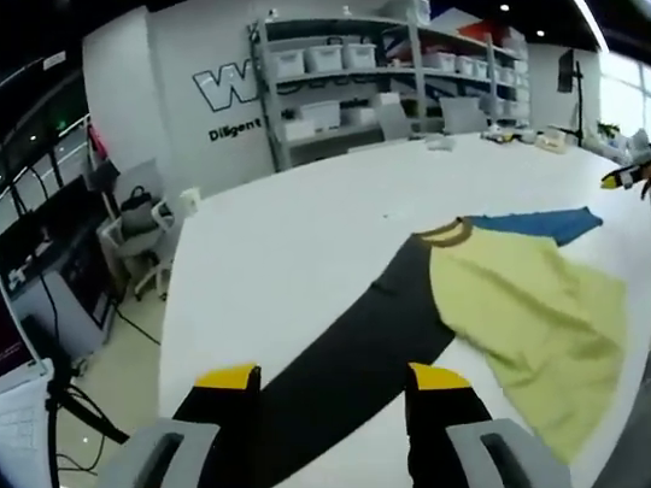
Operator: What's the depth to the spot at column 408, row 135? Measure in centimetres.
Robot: Approx. 211.2cm.
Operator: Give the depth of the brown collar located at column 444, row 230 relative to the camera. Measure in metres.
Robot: Approx. 0.449m.
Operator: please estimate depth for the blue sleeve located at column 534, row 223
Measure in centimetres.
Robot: Approx. 41.6cm.
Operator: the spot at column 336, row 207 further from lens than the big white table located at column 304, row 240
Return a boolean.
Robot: True
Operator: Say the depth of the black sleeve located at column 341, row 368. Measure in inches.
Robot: Approx. 10.3in.
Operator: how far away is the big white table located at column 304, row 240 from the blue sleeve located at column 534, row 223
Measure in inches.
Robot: Approx. 19.8in.
